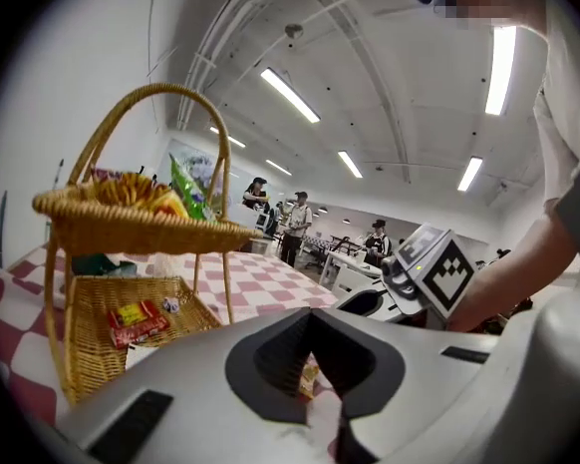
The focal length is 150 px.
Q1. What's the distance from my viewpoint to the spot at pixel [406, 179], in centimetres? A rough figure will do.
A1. The depth is 299 cm.

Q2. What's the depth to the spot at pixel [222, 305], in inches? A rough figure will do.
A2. I'd estimate 13 in.

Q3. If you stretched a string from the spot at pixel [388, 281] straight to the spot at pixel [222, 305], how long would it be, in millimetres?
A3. My estimate is 340 mm.

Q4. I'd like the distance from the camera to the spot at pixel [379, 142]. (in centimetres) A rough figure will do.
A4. Close to 240 cm.

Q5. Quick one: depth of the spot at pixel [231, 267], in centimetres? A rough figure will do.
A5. Estimated at 56 cm.

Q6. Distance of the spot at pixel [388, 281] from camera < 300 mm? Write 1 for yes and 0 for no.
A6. 1

